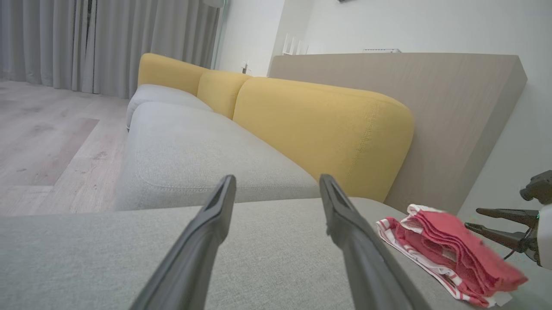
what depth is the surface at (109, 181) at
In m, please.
Somewhere near 0.948 metres.
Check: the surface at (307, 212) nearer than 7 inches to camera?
No
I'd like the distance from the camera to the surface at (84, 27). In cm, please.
I'd say 238.2 centimetres.
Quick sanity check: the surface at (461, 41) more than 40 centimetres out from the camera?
Yes
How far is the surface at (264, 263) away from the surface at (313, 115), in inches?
The distance is about 27.5 inches.
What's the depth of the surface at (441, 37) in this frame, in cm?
97.7 centimetres or so.
